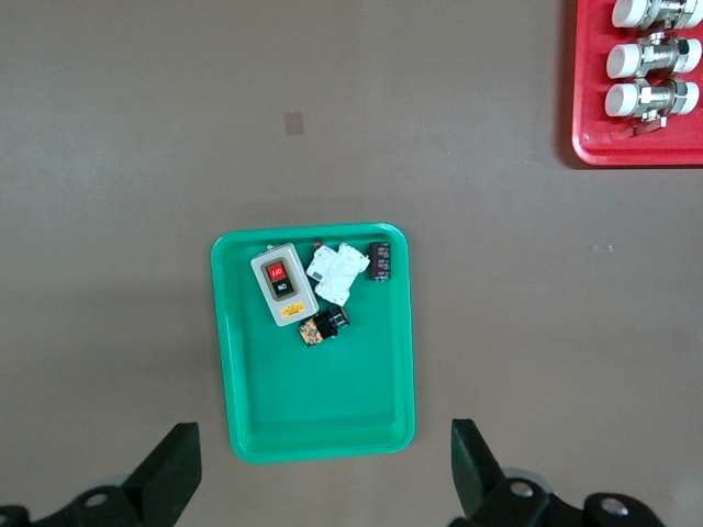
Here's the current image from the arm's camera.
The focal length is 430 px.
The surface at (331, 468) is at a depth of 64.1 cm.
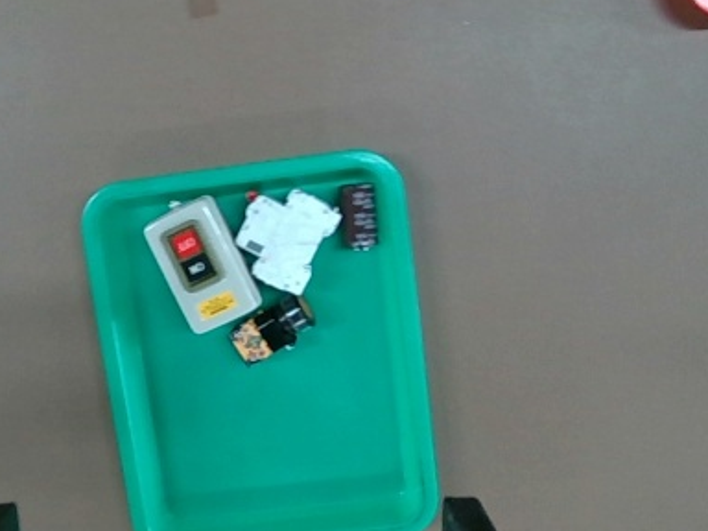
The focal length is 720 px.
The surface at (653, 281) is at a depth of 62.1 cm.
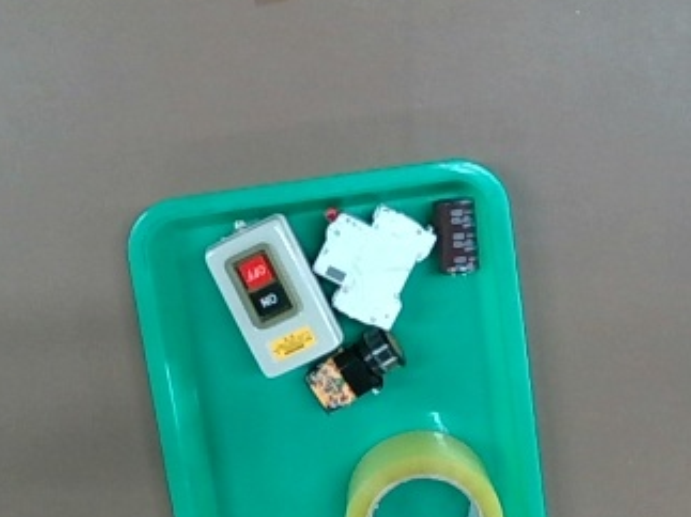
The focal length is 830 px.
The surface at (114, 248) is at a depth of 59.5 cm.
